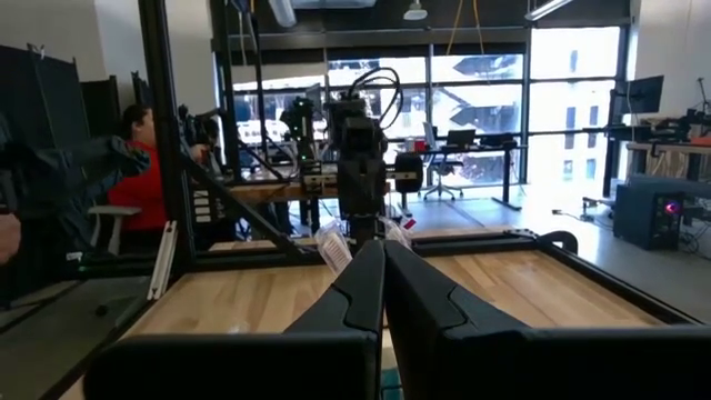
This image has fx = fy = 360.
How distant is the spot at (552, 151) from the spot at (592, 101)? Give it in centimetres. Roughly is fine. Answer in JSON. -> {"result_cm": 79}
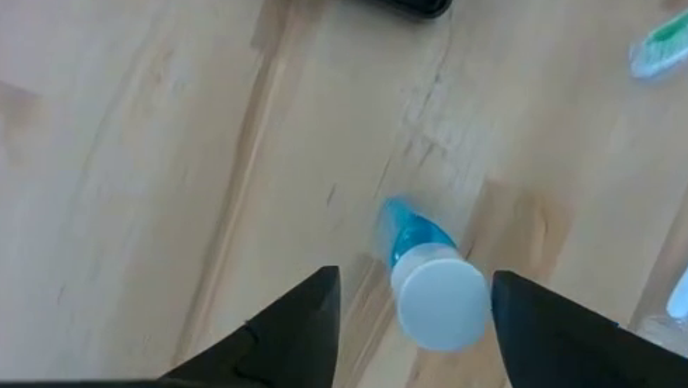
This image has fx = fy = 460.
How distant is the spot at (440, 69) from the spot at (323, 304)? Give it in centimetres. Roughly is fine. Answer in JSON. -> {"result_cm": 13}
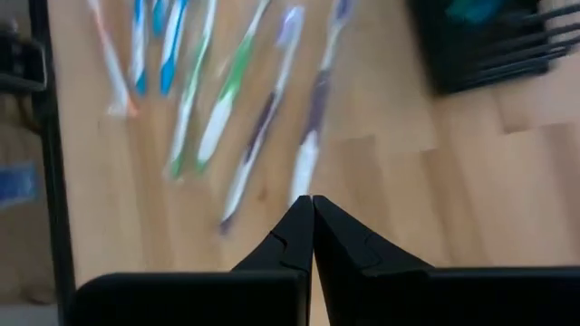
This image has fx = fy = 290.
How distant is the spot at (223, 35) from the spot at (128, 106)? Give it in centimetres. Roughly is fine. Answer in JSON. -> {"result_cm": 10}
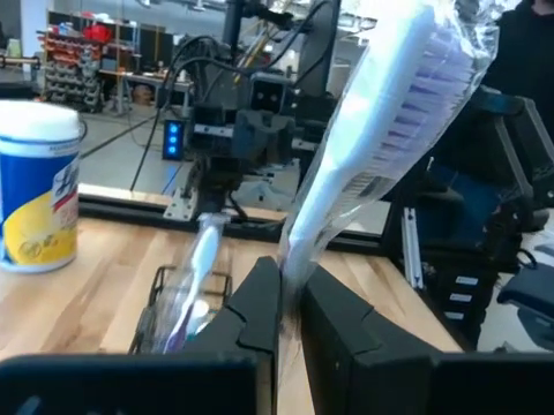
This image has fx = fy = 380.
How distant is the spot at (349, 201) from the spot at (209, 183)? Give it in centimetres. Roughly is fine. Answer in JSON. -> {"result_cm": 42}
